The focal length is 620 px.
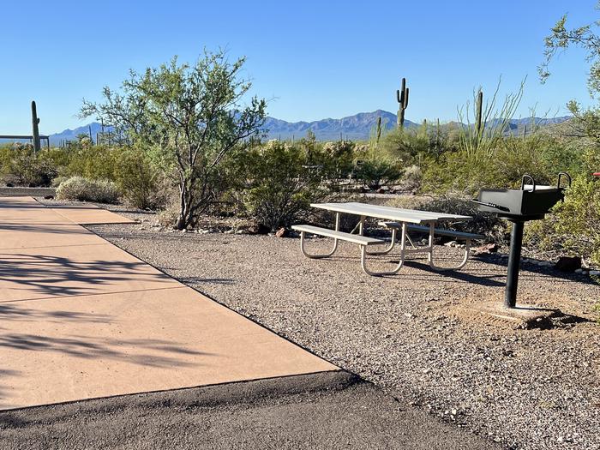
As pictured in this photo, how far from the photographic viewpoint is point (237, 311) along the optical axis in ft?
19.9

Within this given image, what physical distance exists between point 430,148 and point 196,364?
30446 mm

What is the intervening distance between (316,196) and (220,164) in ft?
6.69

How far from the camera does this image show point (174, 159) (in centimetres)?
1184

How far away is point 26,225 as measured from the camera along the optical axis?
1168 cm

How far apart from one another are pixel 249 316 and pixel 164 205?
1088 cm

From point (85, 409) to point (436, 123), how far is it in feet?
107

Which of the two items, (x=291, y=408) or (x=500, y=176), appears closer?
(x=291, y=408)

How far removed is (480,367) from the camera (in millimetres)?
4652

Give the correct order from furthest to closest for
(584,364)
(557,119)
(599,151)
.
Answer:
(557,119), (599,151), (584,364)

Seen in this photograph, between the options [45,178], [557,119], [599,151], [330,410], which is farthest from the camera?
[45,178]

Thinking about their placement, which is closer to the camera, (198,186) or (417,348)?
(417,348)

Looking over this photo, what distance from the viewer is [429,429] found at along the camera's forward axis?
3.58 metres

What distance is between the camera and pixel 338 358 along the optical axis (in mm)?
4746

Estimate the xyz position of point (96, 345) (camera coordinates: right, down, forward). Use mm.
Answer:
(-1583, 940, 4840)

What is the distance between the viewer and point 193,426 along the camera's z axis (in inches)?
139

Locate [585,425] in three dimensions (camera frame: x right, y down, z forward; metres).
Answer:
(1.69, 1.18, 3.67)

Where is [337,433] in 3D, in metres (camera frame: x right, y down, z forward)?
(0.21, 1.17, 3.50)

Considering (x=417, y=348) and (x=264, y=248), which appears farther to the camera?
(x=264, y=248)

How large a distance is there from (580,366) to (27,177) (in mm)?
23619

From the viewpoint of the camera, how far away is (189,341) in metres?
5.01

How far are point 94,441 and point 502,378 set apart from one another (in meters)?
2.77

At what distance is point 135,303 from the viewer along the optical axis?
243 inches
